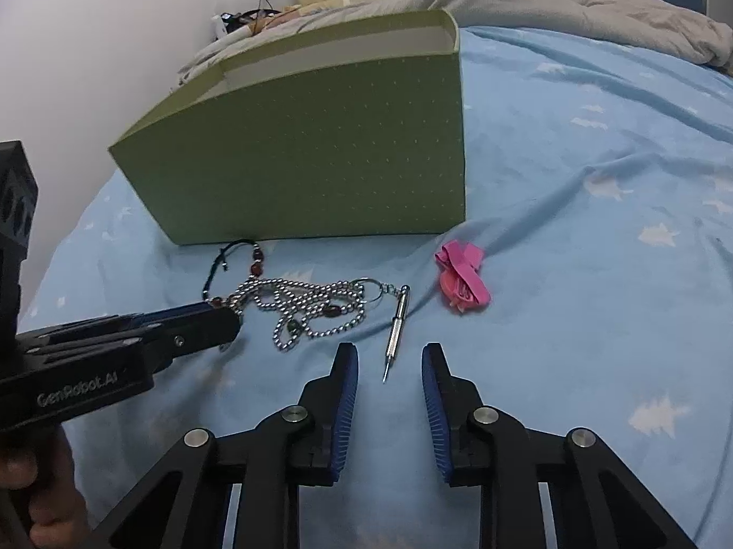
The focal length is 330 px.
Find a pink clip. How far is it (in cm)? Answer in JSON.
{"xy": [466, 291], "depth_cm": 15.4}
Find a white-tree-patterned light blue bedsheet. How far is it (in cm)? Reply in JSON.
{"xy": [640, 196], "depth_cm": 18.0}
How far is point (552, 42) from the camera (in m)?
0.411
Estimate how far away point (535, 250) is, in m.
0.169
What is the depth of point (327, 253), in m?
0.199
